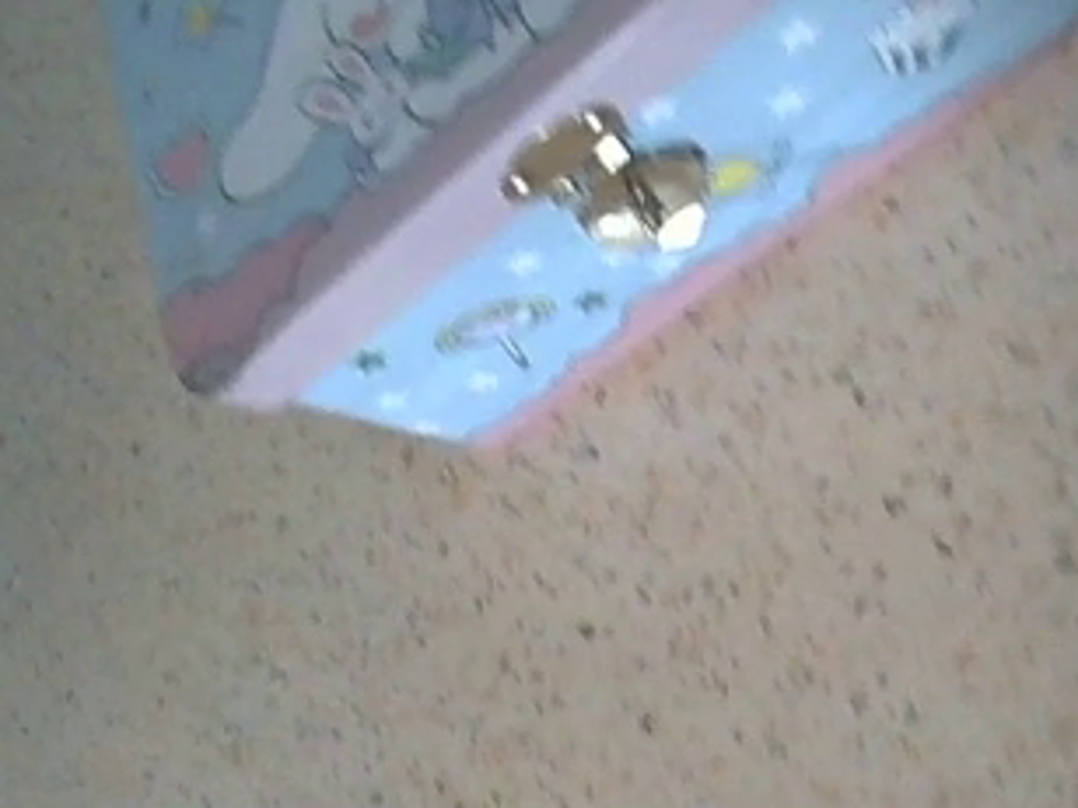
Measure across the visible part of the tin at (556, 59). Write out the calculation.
Physical span ≈ 17.9 cm
Edges: (113, 59), (1034, 59)
Apparent span = 1034 − 113 = 921 px
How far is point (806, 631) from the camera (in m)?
0.247
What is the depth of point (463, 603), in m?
0.302
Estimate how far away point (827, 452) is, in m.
0.248
